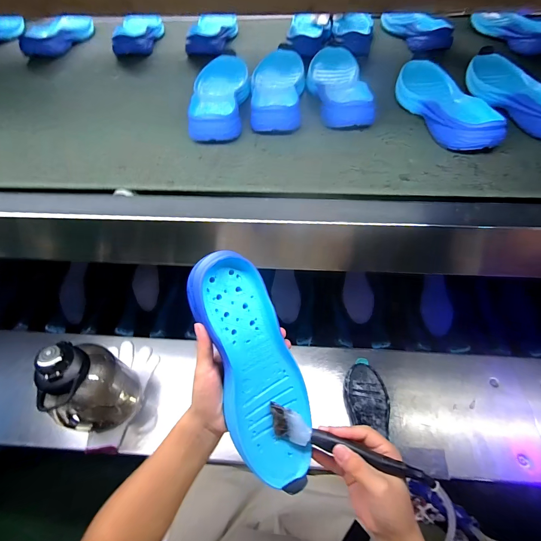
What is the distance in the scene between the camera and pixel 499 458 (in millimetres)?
579

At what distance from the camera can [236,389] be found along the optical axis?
1.072ft

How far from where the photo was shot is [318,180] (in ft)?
1.321

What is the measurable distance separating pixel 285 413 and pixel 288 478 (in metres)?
0.069

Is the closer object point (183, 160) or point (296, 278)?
point (183, 160)

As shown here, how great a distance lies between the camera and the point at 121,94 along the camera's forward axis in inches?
22.51

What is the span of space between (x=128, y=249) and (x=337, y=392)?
0.539m

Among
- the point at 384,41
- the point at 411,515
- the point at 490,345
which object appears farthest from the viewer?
the point at 490,345

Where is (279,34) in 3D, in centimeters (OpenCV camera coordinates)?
(2.2, -55.6, 70.3)

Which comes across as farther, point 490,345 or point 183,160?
point 490,345

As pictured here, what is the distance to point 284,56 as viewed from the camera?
0.576 meters

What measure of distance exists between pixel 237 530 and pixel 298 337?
1.273 feet

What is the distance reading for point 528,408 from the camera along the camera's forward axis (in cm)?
63.0

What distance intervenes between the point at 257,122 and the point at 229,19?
0.484 metres

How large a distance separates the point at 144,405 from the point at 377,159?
0.635 meters

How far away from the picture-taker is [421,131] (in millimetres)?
462

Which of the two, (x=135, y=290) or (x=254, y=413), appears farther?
(x=135, y=290)

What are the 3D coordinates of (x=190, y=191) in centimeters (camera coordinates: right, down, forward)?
(-10.7, -10.6, 40.1)

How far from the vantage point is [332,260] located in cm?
79.3

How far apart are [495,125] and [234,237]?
1.849ft

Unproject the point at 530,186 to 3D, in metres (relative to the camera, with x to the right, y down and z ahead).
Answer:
(0.340, -0.110, 0.391)

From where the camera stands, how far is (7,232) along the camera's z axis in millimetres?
859

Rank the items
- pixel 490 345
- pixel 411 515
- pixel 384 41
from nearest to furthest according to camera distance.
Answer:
pixel 411 515 < pixel 384 41 < pixel 490 345
